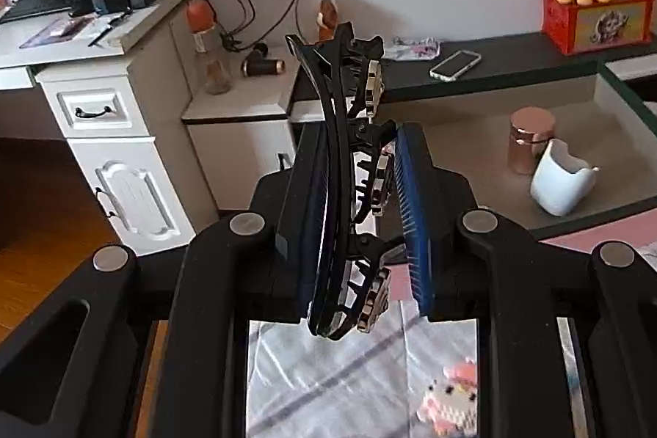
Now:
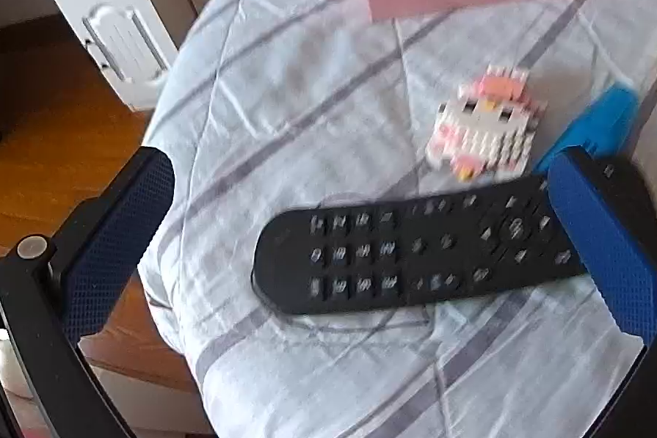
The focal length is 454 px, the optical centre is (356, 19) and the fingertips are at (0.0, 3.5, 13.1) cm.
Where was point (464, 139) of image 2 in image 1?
[443, 409]
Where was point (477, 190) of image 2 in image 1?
out of view
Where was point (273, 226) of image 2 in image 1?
out of view
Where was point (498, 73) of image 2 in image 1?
[473, 361]
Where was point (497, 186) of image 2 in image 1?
out of view
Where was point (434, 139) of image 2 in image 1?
[423, 406]
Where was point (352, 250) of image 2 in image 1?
out of view
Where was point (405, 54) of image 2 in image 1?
[407, 334]
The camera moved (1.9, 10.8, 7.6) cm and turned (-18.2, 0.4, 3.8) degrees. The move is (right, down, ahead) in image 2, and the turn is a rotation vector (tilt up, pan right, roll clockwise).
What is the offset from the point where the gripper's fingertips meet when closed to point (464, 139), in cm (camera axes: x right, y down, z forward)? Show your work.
Match in image 1: (443, 409)
Lens distortion: too large to triangulate
Depth ~ 17.2 cm
Right of the camera ~ 4.3 cm
Down from the camera ~ 4.7 cm
Offset = (right, down, depth) - fingertips = (4.3, 4.7, 17.2) - (0.0, 3.5, 13.1) = (4.3, 1.2, 4.1) cm
If I closed now, would that point be between the fingertips? no
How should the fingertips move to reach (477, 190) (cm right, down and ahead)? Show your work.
Match in image 1: out of view, so can't triangulate
Depth ~ 14.7 cm
Right of the camera ~ 4.2 cm
Down from the camera ~ 6.0 cm
Offset = (right, down, depth) - fingertips = (4.2, 6.0, 14.7) - (0.0, 3.5, 13.1) = (4.2, 2.5, 1.6) cm
If I closed now, would that point be between the fingertips? no
